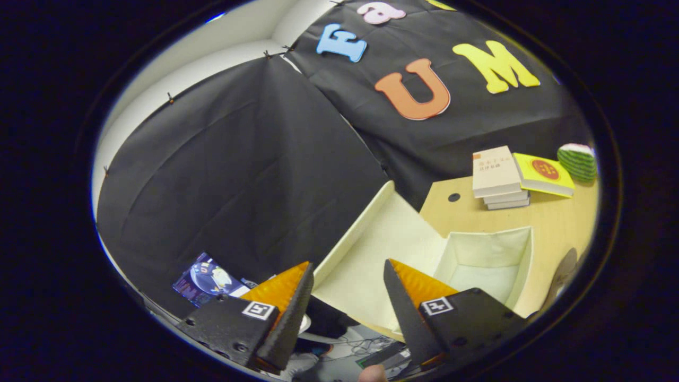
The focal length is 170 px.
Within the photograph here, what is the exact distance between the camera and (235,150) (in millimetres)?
680

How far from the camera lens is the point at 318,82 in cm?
82.9

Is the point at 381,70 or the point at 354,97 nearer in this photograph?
the point at 381,70

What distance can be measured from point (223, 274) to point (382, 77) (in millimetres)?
1282

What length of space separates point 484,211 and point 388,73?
31.71 inches

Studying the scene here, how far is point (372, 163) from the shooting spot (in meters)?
0.96

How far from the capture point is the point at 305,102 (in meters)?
0.80

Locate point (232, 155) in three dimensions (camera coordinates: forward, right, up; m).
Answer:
(0.675, -0.535, 0.232)

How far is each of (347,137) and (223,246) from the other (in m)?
0.93

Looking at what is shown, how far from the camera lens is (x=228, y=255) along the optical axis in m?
0.68

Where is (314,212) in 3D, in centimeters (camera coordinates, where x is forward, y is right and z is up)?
(85.7, -15.6, -8.4)

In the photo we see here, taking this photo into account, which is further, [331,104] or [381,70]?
[331,104]

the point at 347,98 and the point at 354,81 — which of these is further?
the point at 347,98

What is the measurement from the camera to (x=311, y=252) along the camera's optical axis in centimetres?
85.2

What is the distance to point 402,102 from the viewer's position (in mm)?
687

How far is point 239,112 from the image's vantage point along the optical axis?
2.171ft

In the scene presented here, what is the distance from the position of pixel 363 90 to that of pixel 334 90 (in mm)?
192

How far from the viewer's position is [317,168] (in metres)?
0.85

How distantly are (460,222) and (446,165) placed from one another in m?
0.41

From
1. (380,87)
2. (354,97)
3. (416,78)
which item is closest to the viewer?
(416,78)

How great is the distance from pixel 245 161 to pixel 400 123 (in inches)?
31.19

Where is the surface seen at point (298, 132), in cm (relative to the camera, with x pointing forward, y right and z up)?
(80.1, -23.6, 37.6)

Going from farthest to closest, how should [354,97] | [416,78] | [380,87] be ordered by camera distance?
[354,97]
[380,87]
[416,78]
